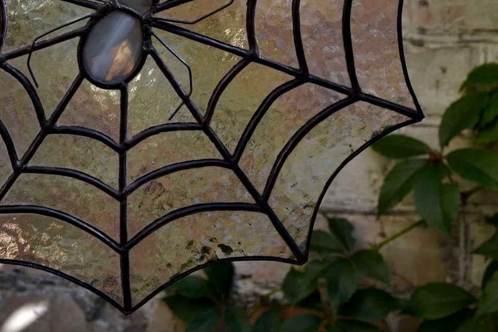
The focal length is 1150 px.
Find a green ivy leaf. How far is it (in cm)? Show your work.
Location: (437, 300)
Endpoints: (404, 305), (472, 295)
Size in the image = √((472 − 404)² + (305 − 295)²) = 69 px
True size ≈ 4.6 cm
Distance from the camera = focal length × true size / size in the image = 1150 × 4.6 / 69 = 76.7 cm
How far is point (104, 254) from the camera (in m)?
0.572
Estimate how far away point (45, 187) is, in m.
0.567
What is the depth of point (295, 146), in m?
0.570
